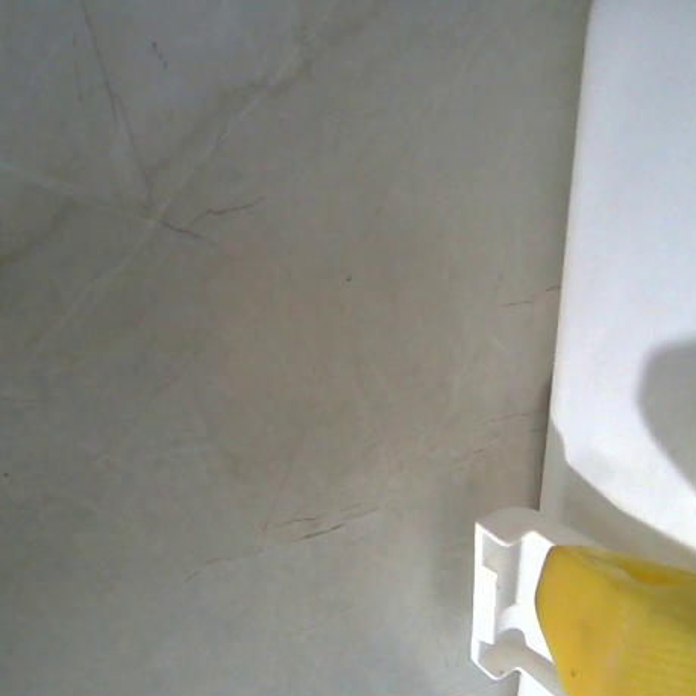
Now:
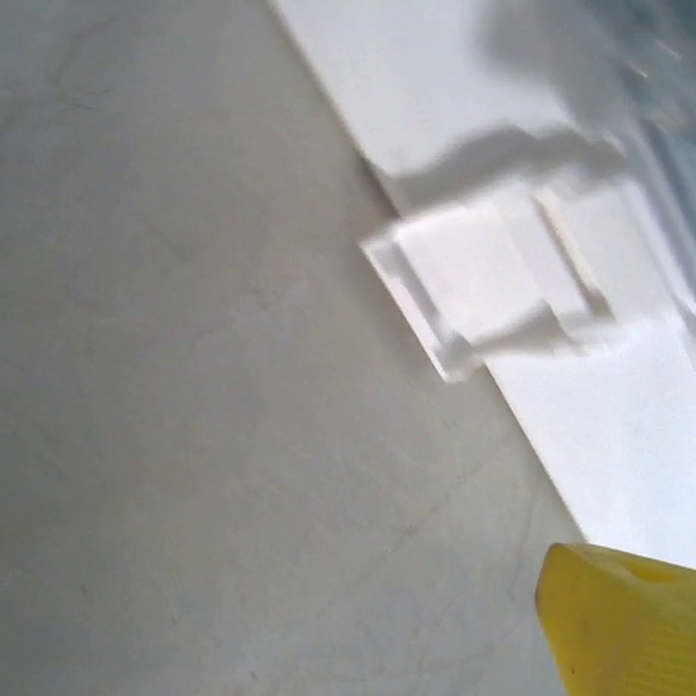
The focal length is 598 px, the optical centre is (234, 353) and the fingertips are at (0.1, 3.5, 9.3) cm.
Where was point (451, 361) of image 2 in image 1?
[496, 653]
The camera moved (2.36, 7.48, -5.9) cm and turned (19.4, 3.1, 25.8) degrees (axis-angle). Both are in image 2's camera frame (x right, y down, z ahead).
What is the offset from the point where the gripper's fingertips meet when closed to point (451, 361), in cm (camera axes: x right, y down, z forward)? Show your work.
Same point in image 1: (496, 653)
Lens distortion: small
Without the rotation = (496, 653) rotated by (-19.4, -3.1, -25.8) degrees = (685, 760)
Shift in y = 760 − 361 = 399 px
Pixels from centre = 760 − 353 = 407 px
Depth = (focal length × move down − pixels from centre × move ahead) / shift = (598 × 7.48 − 407 × (-5.9)) / 399 = (4473.04 − (-2401.3)) / 399 = 6874.34 / 399 = 17.2 cm
Right of the camera = (x − centre x) × depth / focal length = (451 − 234) × 17.2 / 598 = 6.2 cm
Down from the camera = (y − centre y) × depth / focal length = (361 − 353) × 17.2 / 598 = 0.2 cm
From the fingertips = (right, down, depth) − fingertips = (6.2, 0.2, 17.2) − (0.1, 3.5, 9.3) = (6.1, -3.3, 7.9) cm
Would closing now pinch that exact spot? no
